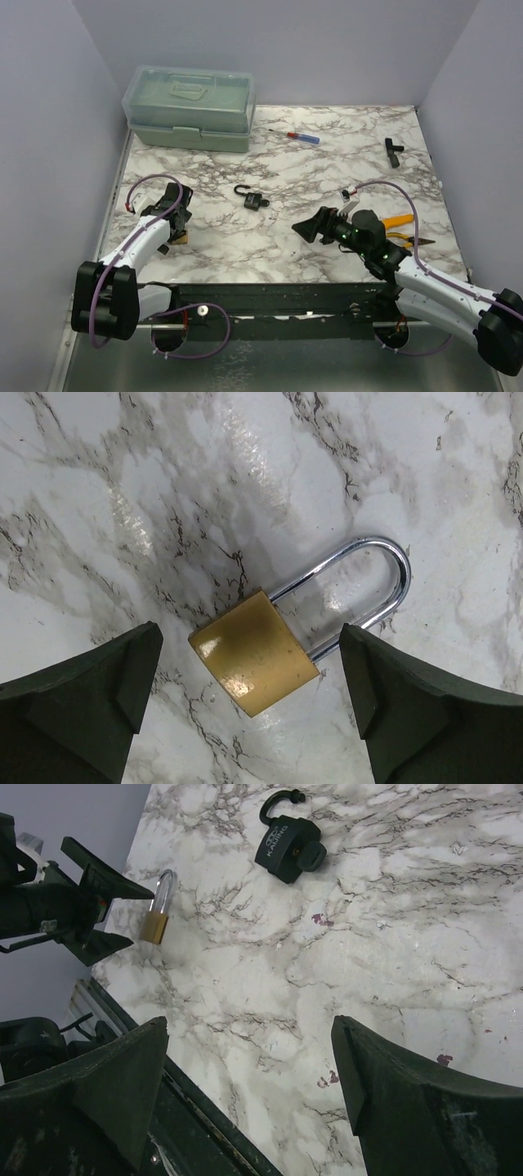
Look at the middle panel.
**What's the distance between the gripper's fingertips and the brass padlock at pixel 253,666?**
Around 2.4 centimeters.

